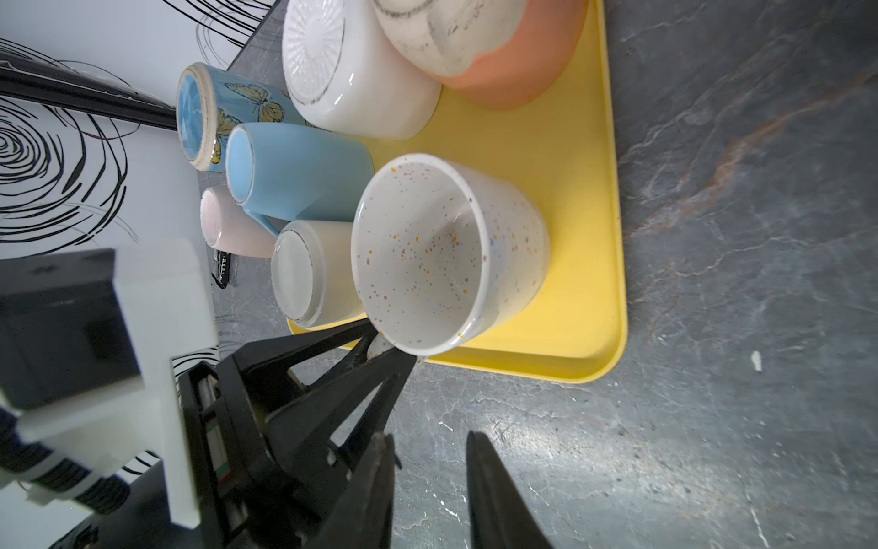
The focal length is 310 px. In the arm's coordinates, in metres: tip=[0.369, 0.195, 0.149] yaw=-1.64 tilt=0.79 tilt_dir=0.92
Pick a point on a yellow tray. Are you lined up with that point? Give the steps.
Yellow tray: at (544, 145)
Where the gripper would land, going straight down: (560, 344)
Gap right in the image ≈ -0.011 m
Gap up in the image ≈ 0.120 m
Image right, in the arm's axes = (cos(yaw), sin(yaw)) = (cos(-1.64), sin(-1.64)) = (-0.069, -0.998)
Image up, in the arm's axes = (-sin(yaw), cos(yaw)) = (0.998, -0.069)
Move = gap right × image right + gap up × image up = -0.011 × (-0.069, -0.998) + 0.120 × (0.998, -0.069) = (0.121, 0.003) m
Target = tip + move = (0.369, 0.195) + (0.121, 0.003) = (0.490, 0.198) m
Length of the move = √(0.121² + 0.003²) = 0.121 m
Lined up (within 0.02 m)? 0.121 ≥ 0.02, so no
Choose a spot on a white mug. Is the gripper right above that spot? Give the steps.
White mug: at (358, 90)
Where the gripper would land, going straight down: (560, 344)
Gap right in the image ≈ -0.097 m
Gap up in the image ≈ 0.149 m
Image right, in the arm's axes = (cos(yaw), sin(yaw)) = (cos(-1.64), sin(-1.64)) = (-0.069, -0.998)
Image up, in the arm's axes = (-sin(yaw), cos(yaw)) = (0.998, -0.069)
Move = gap right × image right + gap up × image up = -0.097 × (-0.069, -0.998) + 0.149 × (0.998, -0.069) = (0.155, 0.087) m
Target = tip + move = (0.369, 0.195) + (0.155, 0.087) = (0.524, 0.282) m
Length of the move = √(0.155² + 0.087²) = 0.178 m
Lined up (within 0.02 m)? 0.178 ≥ 0.02, so no
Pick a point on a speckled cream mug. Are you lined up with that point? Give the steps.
Speckled cream mug: at (449, 239)
Where the gripper would land, going straight down: (560, 344)
Gap right in the image ≈ -0.072 m
Gap up in the image ≈ 0.065 m
Image right, in the arm's axes = (cos(yaw), sin(yaw)) = (cos(-1.64), sin(-1.64)) = (-0.069, -0.998)
Image up, in the arm's axes = (-sin(yaw), cos(yaw)) = (0.998, -0.069)
Move = gap right × image right + gap up × image up = -0.072 × (-0.069, -0.998) + 0.065 × (0.998, -0.069) = (0.070, 0.067) m
Target = tip + move = (0.369, 0.195) + (0.070, 0.067) = (0.439, 0.262) m
Length of the move = √(0.070² + 0.067²) = 0.097 m
Lined up (within 0.02 m)? 0.097 ≥ 0.02, so no
